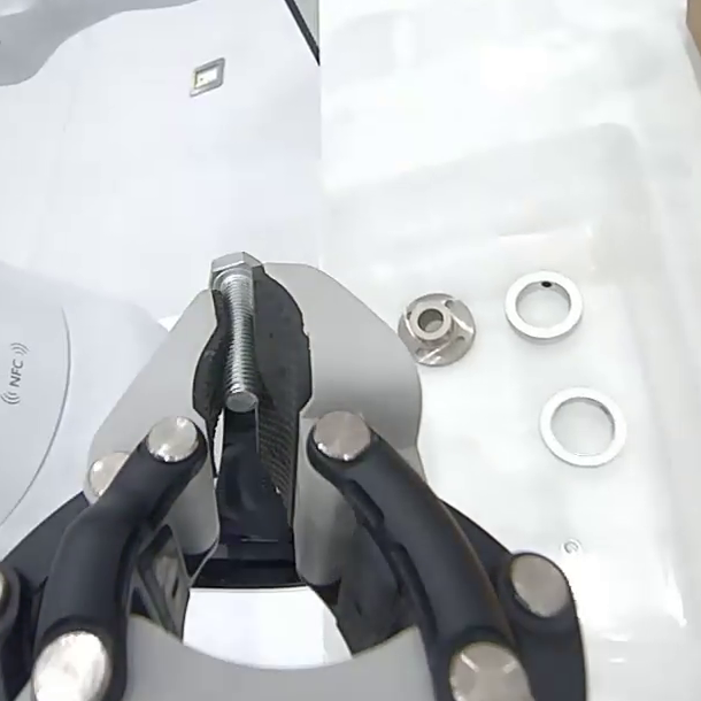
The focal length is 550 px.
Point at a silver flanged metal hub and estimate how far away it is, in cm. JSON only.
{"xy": [453, 338], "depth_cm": 39.4}
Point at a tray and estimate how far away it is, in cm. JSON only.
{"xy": [684, 605], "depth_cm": 29.5}
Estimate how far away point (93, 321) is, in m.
0.405
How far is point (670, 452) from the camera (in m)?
0.324
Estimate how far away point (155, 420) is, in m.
0.094
